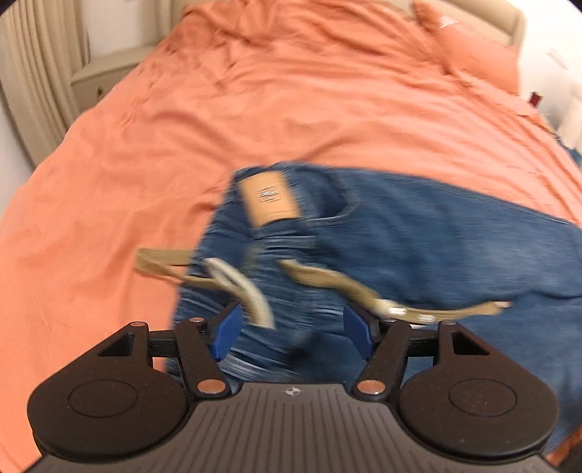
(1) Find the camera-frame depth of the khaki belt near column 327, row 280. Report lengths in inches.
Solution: 8.7 in
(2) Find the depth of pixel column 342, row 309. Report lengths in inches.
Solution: 8.3 in
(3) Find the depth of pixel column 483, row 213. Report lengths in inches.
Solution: 13.1 in
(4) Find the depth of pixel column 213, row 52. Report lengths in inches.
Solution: 23.2 in
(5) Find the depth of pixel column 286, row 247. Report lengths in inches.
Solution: 9.6 in
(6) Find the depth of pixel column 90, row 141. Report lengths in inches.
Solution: 13.2 in
